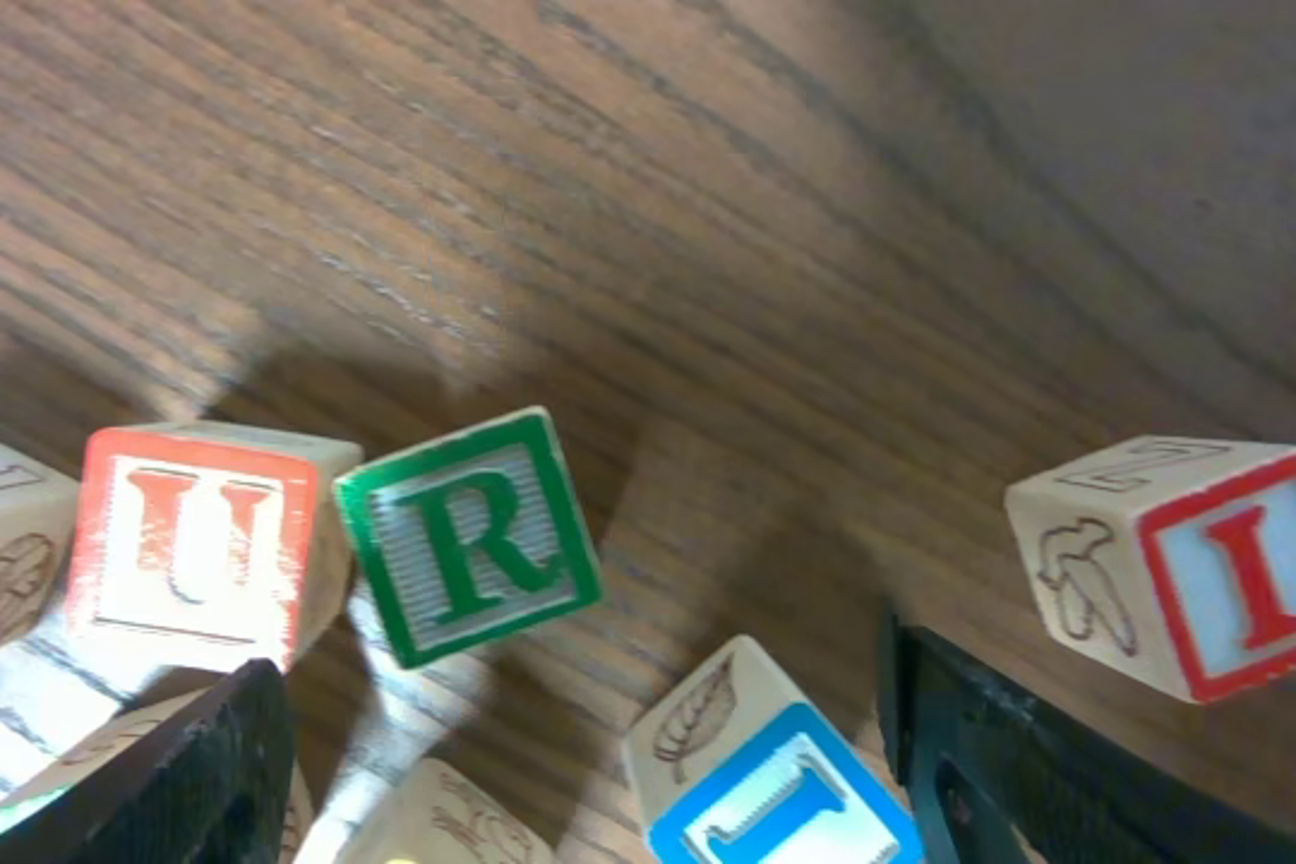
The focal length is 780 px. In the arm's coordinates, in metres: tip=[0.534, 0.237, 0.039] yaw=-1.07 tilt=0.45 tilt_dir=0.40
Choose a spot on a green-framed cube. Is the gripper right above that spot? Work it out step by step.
Green-framed cube: pixel (462, 512)
Spot straight below the gripper: (556, 629)
Offset right in the picture ≈ -0.014 m
Offset up in the picture ≈ 0.024 m
Picture right, in the arm's axes = (cos(yaw), sin(yaw)) = (cos(-1.07), sin(-1.07)) = (0.480, -0.877)
Picture up, in the arm's axes = (-sin(yaw), cos(yaw)) = (0.877, 0.480)
Move = offset right * picture right + offset up * picture up = -0.014 * (0.480, -0.877) + 0.024 * (0.877, 0.480) = (0.014, 0.024) m
New position = tip + move = (0.534, 0.237) + (0.014, 0.024) = (0.548, 0.261) m
Length of the move = sqrt(0.014^2 + 0.024^2) = 0.028 m
Lined up (within 0.02 m)? 0.028 >= 0.02, so no
